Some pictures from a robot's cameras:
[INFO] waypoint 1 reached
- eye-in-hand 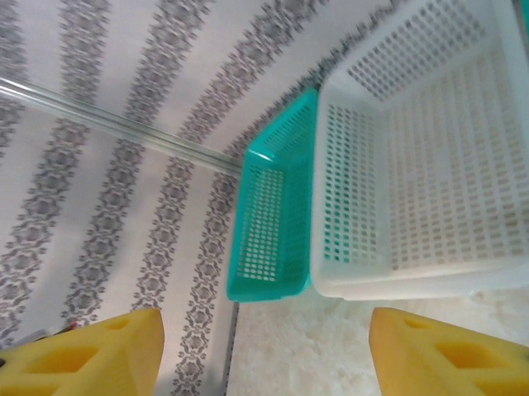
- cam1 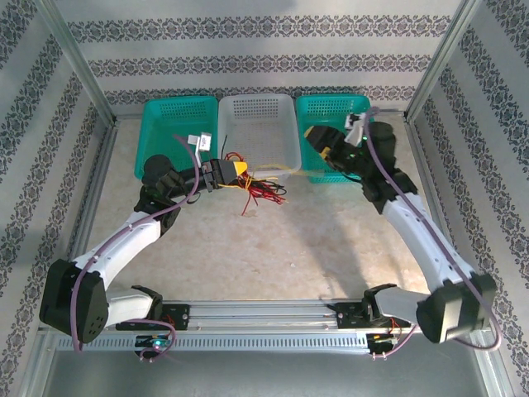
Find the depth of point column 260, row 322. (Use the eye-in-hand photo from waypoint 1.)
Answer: The range from the camera to point column 260, row 322 is 69.3 centimetres.
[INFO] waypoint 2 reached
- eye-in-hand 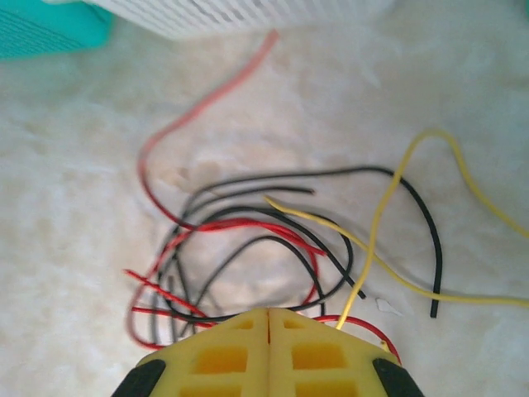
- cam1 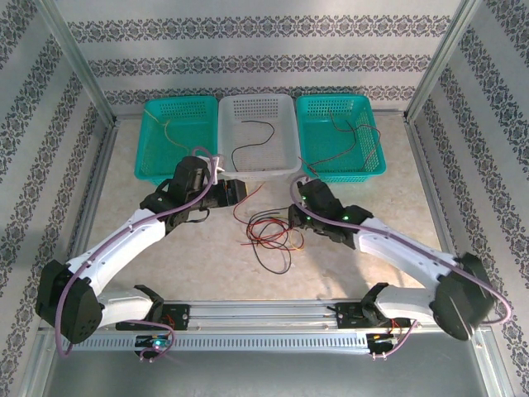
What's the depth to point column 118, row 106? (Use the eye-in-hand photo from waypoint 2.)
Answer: Point column 118, row 106 has a depth from the camera of 30.4 centimetres.
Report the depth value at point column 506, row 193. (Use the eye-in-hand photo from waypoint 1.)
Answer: Point column 506, row 193 appears at a camera distance of 33.3 centimetres.
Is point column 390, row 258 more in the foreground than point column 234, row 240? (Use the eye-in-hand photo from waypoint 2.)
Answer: yep
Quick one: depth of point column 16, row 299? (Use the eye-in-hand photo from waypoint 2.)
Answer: By my estimate, point column 16, row 299 is 30.9 centimetres from the camera.
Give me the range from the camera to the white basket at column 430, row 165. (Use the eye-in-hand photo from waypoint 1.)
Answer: Along the camera's viewing axis, the white basket at column 430, row 165 is 42.2 centimetres out.
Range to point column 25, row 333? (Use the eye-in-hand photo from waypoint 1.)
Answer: The camera is separated from point column 25, row 333 by 64.0 centimetres.
